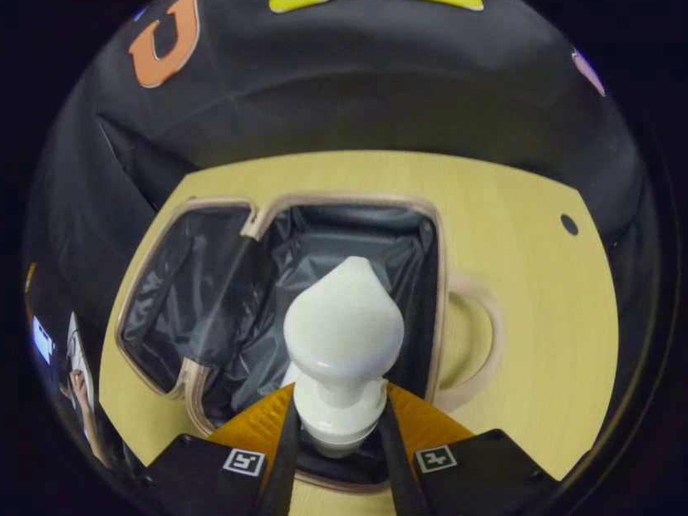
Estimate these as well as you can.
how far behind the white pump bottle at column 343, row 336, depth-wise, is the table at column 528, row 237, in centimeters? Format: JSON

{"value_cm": 26.8}

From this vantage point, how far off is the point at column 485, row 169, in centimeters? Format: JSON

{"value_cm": 43.9}

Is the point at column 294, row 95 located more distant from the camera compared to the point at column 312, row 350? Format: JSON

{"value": true}

